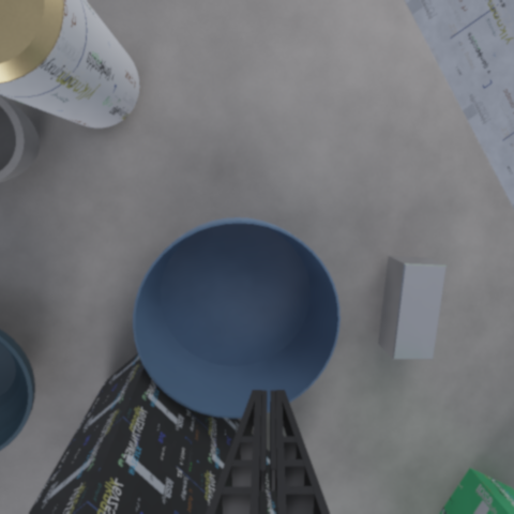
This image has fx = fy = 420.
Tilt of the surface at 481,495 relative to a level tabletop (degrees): 90
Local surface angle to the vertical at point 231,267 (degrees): 90
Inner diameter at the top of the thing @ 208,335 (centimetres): 11.2
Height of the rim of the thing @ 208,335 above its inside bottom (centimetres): 5.5
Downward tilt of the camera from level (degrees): 78
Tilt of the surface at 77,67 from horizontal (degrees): 90
